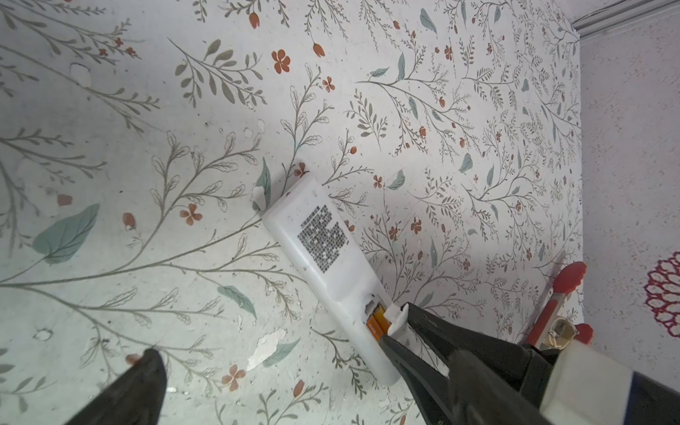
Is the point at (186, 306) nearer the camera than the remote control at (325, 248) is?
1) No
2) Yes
2)
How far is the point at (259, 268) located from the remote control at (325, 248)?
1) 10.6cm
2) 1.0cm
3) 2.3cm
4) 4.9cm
4)
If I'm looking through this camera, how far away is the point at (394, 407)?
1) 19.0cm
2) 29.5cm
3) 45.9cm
2)
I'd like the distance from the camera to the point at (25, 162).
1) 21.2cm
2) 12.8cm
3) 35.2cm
2)
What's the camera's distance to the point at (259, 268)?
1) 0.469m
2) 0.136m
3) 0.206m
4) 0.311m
3)
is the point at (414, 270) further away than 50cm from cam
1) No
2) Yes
1)
